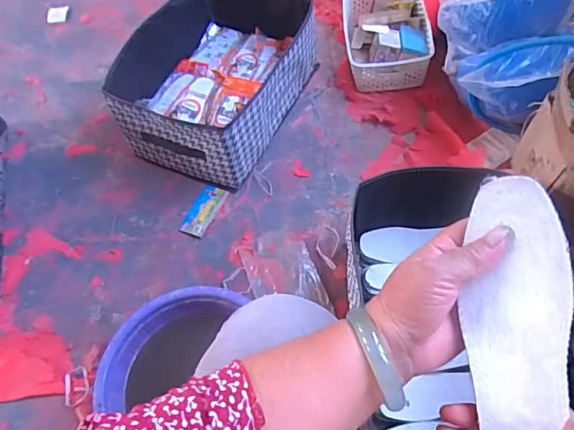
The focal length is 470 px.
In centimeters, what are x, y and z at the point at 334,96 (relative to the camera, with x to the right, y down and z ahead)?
(11.7, -28.8, 115.1)

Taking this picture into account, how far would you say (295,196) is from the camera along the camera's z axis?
39.53 inches

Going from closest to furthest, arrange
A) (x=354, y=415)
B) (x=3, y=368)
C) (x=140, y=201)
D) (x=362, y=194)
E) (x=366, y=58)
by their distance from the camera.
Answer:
1. (x=354, y=415)
2. (x=362, y=194)
3. (x=3, y=368)
4. (x=140, y=201)
5. (x=366, y=58)

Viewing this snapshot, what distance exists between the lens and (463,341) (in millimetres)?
314

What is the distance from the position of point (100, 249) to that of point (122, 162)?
0.717 feet

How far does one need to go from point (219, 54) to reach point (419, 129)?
519 millimetres

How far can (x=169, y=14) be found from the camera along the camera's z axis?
112.0cm

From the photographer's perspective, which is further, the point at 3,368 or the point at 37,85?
the point at 37,85

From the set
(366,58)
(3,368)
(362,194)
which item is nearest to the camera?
(362,194)

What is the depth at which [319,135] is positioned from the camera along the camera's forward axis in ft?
3.56

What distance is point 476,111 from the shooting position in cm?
100.5

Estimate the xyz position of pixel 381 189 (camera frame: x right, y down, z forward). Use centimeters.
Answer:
(16.3, -4.4, 80.1)

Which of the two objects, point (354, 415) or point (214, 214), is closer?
point (354, 415)

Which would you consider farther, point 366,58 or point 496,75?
point 366,58

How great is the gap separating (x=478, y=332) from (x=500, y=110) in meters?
0.75

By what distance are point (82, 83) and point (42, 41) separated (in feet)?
0.95

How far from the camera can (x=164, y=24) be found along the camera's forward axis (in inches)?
44.13

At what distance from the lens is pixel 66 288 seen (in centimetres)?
95.5

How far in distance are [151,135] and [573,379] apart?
885 mm

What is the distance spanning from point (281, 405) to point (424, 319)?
10.7 cm

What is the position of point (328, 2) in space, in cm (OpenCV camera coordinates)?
(12.0, -59.6, 134.6)

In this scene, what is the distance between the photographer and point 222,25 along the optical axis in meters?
1.22

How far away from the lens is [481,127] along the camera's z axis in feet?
3.52
